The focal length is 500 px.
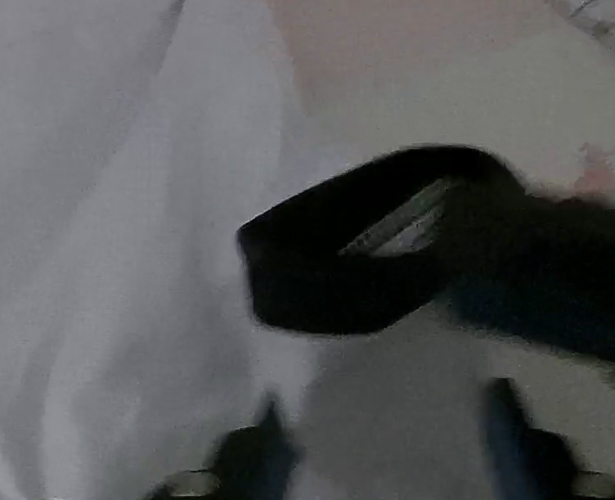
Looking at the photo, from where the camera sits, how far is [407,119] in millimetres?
246

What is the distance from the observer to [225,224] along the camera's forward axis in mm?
191

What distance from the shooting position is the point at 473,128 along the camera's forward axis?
0.247 meters

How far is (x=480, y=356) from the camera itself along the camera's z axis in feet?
0.610

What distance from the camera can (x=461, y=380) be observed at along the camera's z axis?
0.180 m

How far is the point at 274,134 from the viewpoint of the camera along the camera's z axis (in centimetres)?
22.2

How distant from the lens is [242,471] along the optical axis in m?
0.092

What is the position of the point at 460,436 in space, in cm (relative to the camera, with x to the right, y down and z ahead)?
(5.4, 6.8, 16.8)

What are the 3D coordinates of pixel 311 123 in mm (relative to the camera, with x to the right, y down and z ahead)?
(1, -59, 232)

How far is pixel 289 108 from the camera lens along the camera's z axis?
233mm
